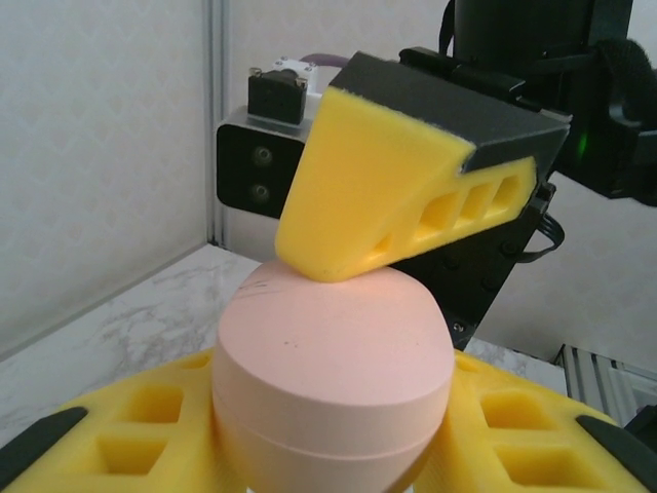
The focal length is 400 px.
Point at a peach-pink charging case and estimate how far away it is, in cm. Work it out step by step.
Pixel: (332, 374)
Edge pixels: (213, 376), (451, 376)
Size in pixels = 451 − 213 = 238 px
True size ≈ 4.0 cm
Distance from the camera = focal length × true size ÷ size in pixels = 400 × 4.0 ÷ 238 = 6.7 cm
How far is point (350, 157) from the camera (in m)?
0.076
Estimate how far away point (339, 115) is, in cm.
7.7
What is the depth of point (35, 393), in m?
0.480
